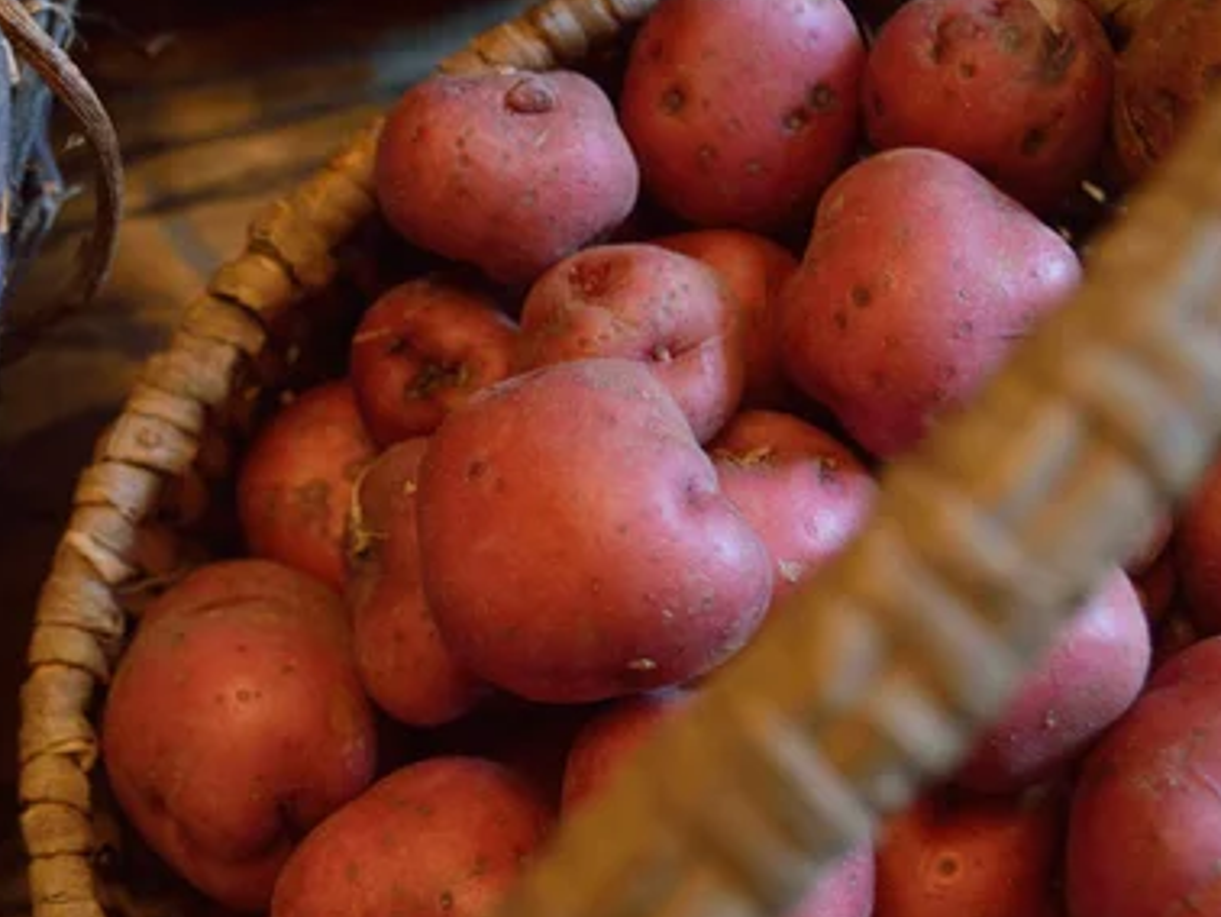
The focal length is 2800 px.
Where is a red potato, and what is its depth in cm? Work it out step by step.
Location: (237, 731)
Opposite edges: (208, 892), (272, 566)
Size in pixels = sqrt((272 - 208)^2 + (892 - 566)^2) = 332 px
Real size: about 6.6 cm
Distance from the camera = focal length * real size / size in pixels = 2800 * 6.6 / 332 = 55.7 cm
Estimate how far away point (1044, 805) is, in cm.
51.8
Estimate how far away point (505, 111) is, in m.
0.57
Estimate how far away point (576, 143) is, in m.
0.57
